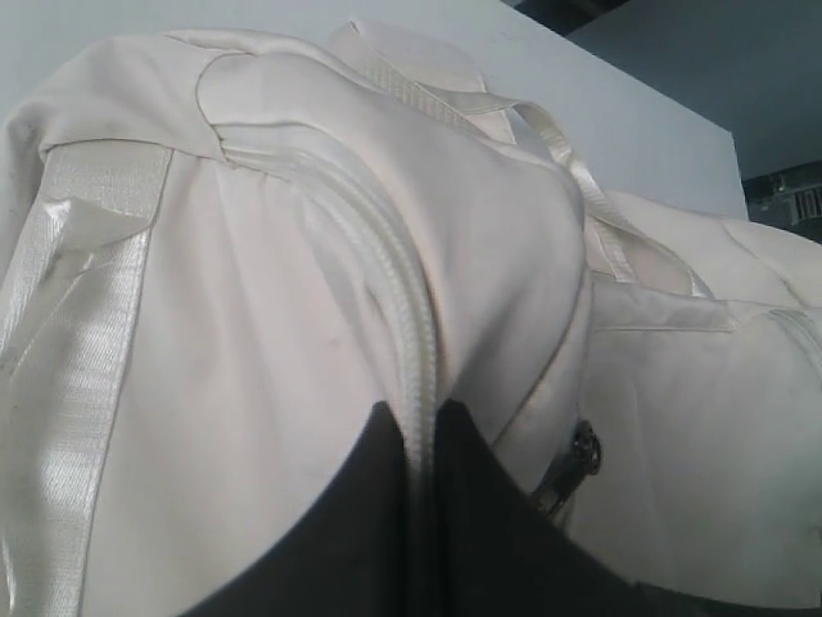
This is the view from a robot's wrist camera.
Q1. In the direction the gripper is pointing, how far off is the bag located at x=184, y=330? Report lengths in inches. Round it. Digits only.
A1. 5

Q2. Quick one: lateral offset from the jaws to the strap located at x=69, y=292? Report lengths in inches. Round it. Digits only. Count right as positive.
A2. -5

Q3. After going 3.7 inches forward, am I still short of the strap located at x=69, y=292? Return a boolean.
A3. True

Q4. If the gripper were to line up with the bag located at x=184, y=330, would it shift left or right?
A4. left

